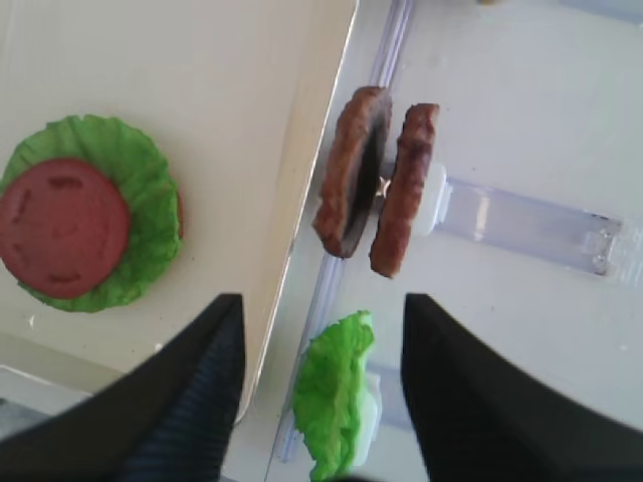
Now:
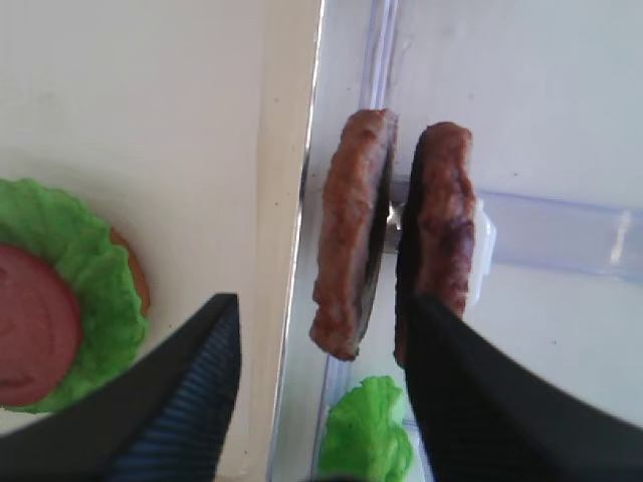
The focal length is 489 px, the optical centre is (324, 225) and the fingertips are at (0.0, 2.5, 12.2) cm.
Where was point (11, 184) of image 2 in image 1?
[103, 120]
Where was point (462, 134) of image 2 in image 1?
[433, 105]
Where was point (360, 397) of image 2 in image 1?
[336, 332]
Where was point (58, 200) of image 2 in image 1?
[134, 137]
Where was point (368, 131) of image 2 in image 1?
[371, 92]
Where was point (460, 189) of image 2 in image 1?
[426, 127]
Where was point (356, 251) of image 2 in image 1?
[353, 156]
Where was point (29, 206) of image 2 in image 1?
[111, 138]
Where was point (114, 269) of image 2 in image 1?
[164, 196]
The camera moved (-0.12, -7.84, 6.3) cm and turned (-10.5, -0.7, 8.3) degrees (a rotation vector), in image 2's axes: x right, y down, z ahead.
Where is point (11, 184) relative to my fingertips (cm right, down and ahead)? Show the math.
Match in image 1: (103, 120)
Lens distortion: small
Corrected for the turn = (103, 120) rotated by (10.5, 0.7, -8.3) degrees = (79, 58)
Parallax in y = 58 - 184 = -126 px
Pixels from centre = 58 - 225 = -167 px
Depth = (focal length * move down - pixels from centre * move ahead) / parallax = (489 * (-7.84) - (-167) * 6.3) / (-126) = (-3833.76 - (-1052.1)) / (-126) = -2781.66 / (-126) = 22.1 cm
Right of the camera ≈ -14.0 cm
Down from the camera ≈ -1.9 cm
From the fingertips = (right, down, depth) - fingertips = (-14.0, -1.9, 22.1) - (0.0, 2.5, 12.2) = (-14.0, -4.4, 9.9) cm
Is that point where the fingertips would close? no
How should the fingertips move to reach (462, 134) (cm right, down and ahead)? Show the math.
Match in image 1: (433, 105)
Lens distortion: small
Corrected for the turn = (433, 105) rotated by (10.5, 0.7, -8.3) degrees = (420, -12)
Parallax in y = -12 - 134 = -146 px
Pixels from centre = -12 - 225 = -237 px
Depth = (focal length * move down - pixels from centre * move ahead) / parallax = (489 * (-7.84) - (-237) * 6.3) / (-146) = (-3833.76 - (-1493.1)) / (-146) = -2340.66 / (-146) = 16.0 cm
Right of the camera = (x - centre x) * depth / focal length = (462 - 324) * 16.0 / 489 = 4.5 cm
Down from the camera = (y - centre y) * depth / focal length = (134 - 225) * 16.0 / 489 = -3.0 cm
From the fingertips = (right, down, depth) - fingertips = (4.5, -3.0, 16.0) - (0.0, 2.5, 12.2) = (4.5, -5.5, 3.8) cm
Is that point where the fingertips would close? no
